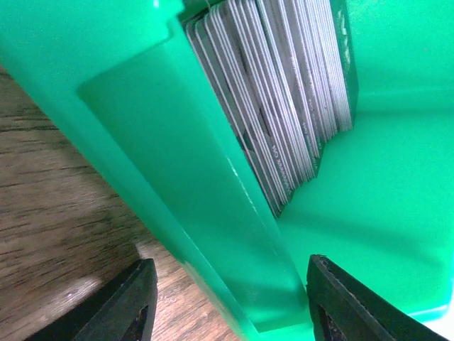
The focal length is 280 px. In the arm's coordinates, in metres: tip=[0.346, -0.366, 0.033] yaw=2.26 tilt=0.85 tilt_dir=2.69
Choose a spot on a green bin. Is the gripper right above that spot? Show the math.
Green bin: at (177, 185)
Spot straight below the gripper: (231, 274)
Offset right in the picture ≈ -0.032 m
Offset up in the picture ≈ 0.037 m
Picture right, in the arm's axes = (cos(yaw), sin(yaw)) = (cos(2.26), sin(2.26)) = (-0.636, 0.772)
Picture up, in the arm's axes = (-sin(yaw), cos(yaw)) = (-0.772, -0.636)
Move = offset right × picture right + offset up × picture up = -0.032 × (-0.636, 0.772) + 0.037 × (-0.772, -0.636) = (-0.008, -0.048) m
New position = tip + move = (0.346, -0.366) + (-0.008, -0.048) = (0.338, -0.414) m
Length of the move = √((-0.008)² + (-0.048)²) = 0.049 m
Lined up (within 0.02 m)? 0.049 ≥ 0.02, so no
